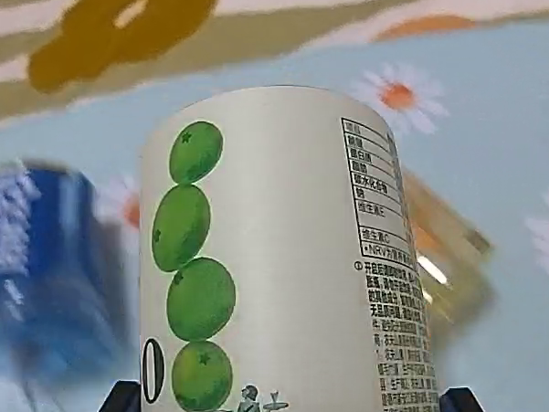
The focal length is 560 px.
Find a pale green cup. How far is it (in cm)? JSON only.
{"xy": [291, 314], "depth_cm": 9.0}
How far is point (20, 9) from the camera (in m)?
0.724
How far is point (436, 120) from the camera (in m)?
0.299
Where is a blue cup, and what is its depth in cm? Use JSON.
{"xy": [49, 269], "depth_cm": 21.7}
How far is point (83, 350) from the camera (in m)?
0.237
